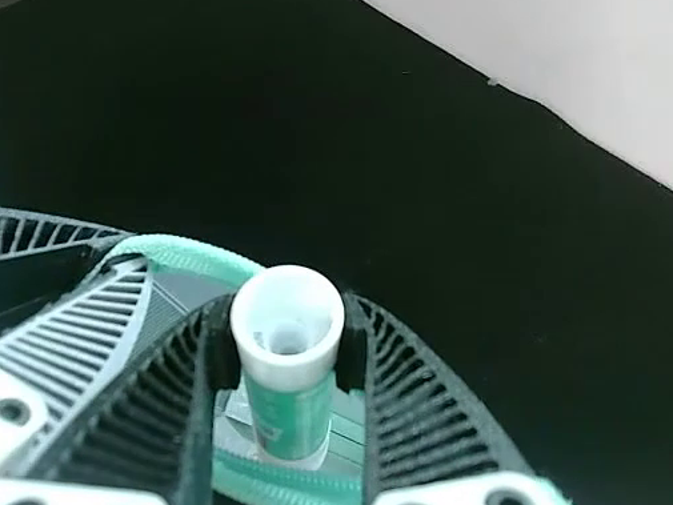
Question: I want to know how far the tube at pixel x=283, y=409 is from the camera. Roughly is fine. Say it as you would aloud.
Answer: thirteen centimetres

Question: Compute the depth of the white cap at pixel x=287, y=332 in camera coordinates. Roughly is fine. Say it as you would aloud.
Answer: fourteen centimetres

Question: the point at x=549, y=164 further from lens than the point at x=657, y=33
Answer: yes

